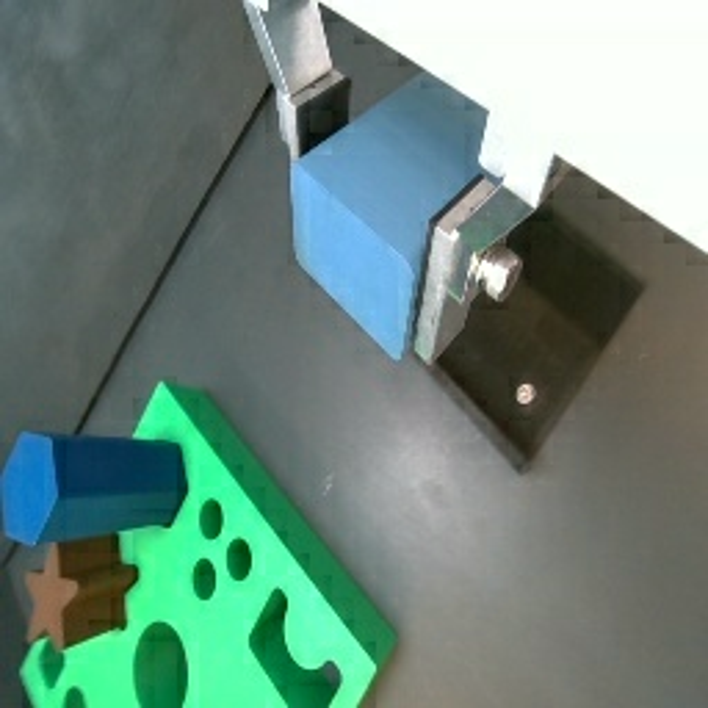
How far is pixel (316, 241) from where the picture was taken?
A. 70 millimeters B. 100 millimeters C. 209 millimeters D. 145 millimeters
D
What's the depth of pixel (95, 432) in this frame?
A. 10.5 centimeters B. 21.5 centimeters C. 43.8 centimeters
C
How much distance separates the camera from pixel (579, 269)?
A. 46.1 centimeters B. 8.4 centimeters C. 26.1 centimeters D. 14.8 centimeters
C
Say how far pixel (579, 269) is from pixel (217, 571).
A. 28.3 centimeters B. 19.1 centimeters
A
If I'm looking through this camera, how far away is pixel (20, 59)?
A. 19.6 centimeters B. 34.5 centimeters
B
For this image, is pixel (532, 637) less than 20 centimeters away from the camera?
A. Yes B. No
B
